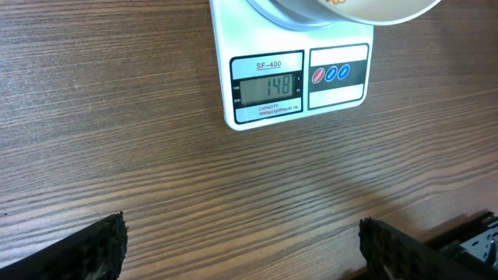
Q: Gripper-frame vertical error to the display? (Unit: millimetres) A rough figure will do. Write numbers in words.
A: Up: seventeen millimetres
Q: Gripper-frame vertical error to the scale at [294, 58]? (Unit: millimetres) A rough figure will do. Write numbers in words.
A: Up: forty millimetres
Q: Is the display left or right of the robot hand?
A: Right
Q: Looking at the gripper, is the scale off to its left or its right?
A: Right
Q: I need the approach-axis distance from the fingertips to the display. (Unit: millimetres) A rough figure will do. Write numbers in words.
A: One hundred thirty-nine millimetres
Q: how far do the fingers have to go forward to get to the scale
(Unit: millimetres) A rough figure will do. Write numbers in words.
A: One hundred fifty-two millimetres
